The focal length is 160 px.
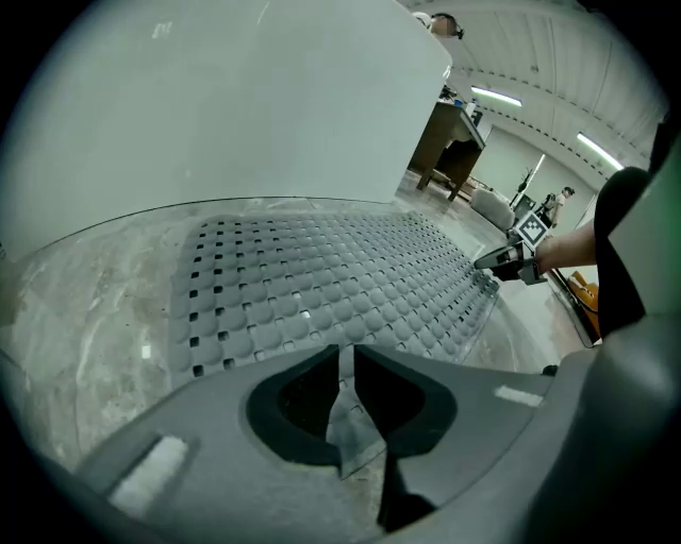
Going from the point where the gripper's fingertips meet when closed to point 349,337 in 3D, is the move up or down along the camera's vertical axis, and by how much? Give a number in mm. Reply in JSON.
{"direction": "down", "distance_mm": 26}

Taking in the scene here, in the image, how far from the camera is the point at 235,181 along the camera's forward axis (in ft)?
0.926

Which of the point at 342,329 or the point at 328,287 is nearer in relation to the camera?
the point at 342,329

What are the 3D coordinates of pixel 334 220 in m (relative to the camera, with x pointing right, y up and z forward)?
(-0.021, 0.106, 0.352)

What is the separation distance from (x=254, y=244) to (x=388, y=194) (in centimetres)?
51.1

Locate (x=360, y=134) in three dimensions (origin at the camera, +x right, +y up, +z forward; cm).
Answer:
(4.2, 34.7, 34.6)

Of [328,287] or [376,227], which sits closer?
[328,287]

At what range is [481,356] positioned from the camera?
198 millimetres

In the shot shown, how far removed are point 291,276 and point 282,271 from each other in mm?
14

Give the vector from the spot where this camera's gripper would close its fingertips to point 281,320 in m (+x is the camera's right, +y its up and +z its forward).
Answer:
(-0.075, -0.004, 0.052)

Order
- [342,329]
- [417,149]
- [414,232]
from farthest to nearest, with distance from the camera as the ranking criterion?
[417,149]
[414,232]
[342,329]

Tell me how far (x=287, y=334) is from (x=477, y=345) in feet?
0.979

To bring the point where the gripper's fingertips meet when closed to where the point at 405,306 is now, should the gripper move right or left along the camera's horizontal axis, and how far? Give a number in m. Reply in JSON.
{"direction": "right", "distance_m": 0.086}

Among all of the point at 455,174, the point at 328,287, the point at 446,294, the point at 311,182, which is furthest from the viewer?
the point at 455,174

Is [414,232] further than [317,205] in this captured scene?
Yes

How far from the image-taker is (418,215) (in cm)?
55.8

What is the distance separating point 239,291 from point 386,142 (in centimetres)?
52.6

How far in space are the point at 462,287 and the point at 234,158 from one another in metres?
0.563

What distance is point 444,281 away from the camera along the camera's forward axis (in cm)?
31.3

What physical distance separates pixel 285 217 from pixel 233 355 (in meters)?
0.261

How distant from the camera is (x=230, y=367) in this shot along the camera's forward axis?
11.2 cm

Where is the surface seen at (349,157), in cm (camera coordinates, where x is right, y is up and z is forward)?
(1.5, 29.7, 38.4)

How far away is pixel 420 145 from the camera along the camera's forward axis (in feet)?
3.557

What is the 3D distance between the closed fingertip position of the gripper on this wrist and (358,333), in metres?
0.074

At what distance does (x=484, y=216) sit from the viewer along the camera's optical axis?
7.038ft

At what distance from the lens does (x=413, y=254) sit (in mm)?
349

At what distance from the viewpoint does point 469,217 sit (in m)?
1.253
